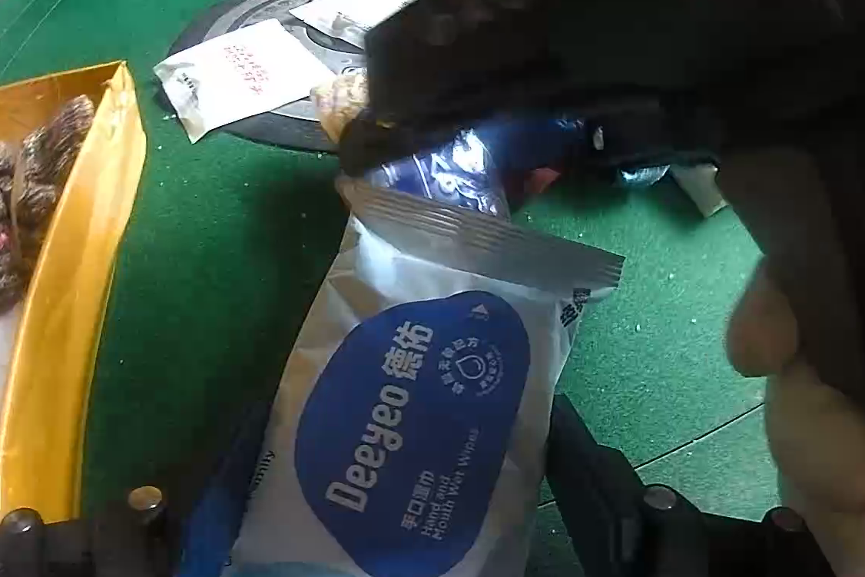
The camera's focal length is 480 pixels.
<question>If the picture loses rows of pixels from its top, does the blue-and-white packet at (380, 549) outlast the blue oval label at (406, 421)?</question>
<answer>yes</answer>
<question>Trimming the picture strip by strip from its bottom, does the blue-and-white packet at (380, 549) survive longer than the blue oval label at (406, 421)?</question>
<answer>no</answer>
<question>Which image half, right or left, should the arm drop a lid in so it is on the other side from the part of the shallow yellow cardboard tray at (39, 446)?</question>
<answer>right</answer>
